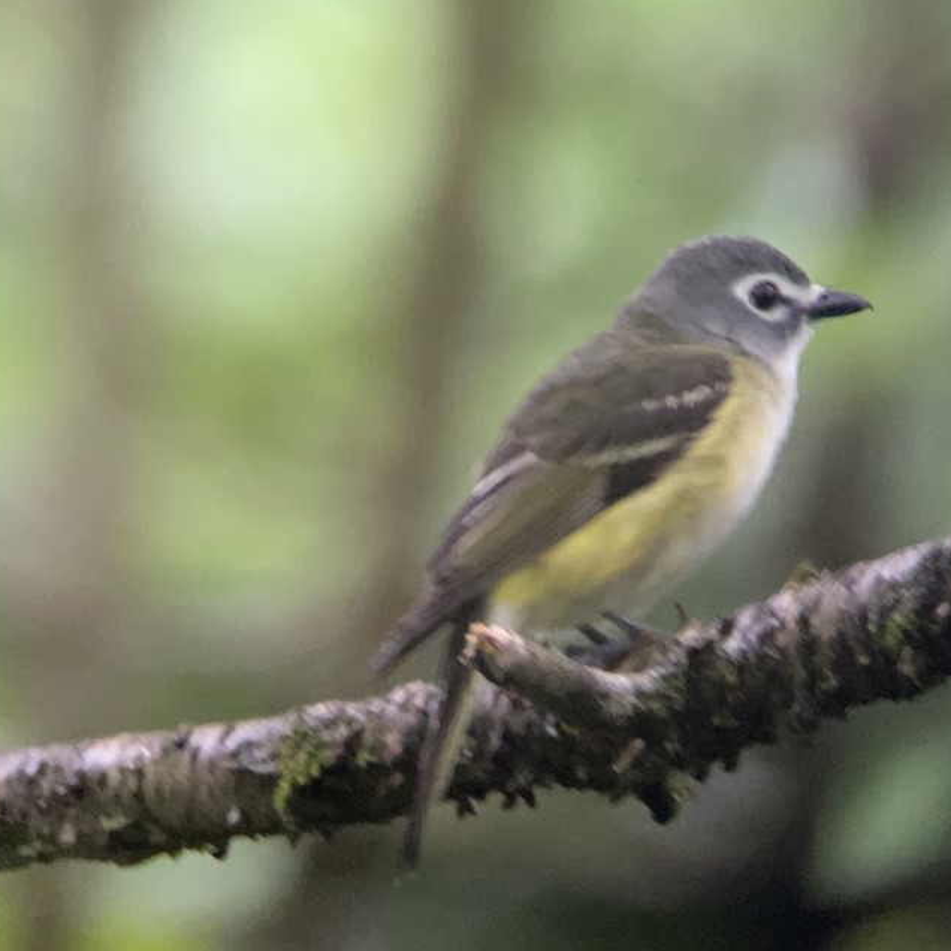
**Question:** Estimate the distance from the camera to the bird. (in inches) No need to be exact.
**Answer:** About 18 inches

**Question:** Does the surface at <754, 39> sit beyond the 6 inches mark from the camera? Reply YES or NO.
**Answer:** YES

**Question:** Camera-to-surface at <595, 868> range in inches? No need to be exact.
**Answer:** About 16 inches

**Question:** Please compute the straight-line distance between the surface at <754, 39> and the bird @ <619, 467>. (in inches) No need to be exact.
**Answer:** About 3 inches

**Question:** I want to know how far the surface at <556, 757> is from the camera. (in inches) No need to be exact.
**Answer:** About 16 inches

